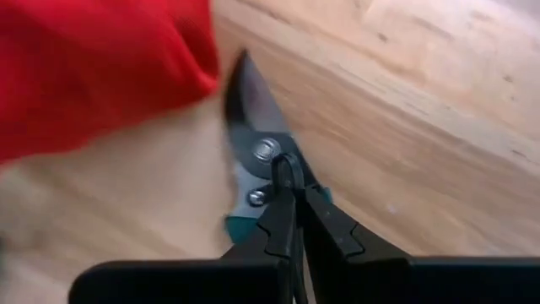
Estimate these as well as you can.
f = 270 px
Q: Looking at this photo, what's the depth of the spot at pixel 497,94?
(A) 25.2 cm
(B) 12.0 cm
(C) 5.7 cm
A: (B)
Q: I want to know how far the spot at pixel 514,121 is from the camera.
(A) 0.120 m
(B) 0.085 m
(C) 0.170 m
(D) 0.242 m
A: (A)
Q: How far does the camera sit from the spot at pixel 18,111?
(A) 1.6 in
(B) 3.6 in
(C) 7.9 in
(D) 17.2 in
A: (B)
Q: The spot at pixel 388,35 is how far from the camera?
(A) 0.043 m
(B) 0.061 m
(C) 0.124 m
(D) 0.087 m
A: (C)
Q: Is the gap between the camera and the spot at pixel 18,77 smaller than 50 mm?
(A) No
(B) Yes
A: (A)
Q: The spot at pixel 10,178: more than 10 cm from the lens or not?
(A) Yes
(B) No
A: (A)
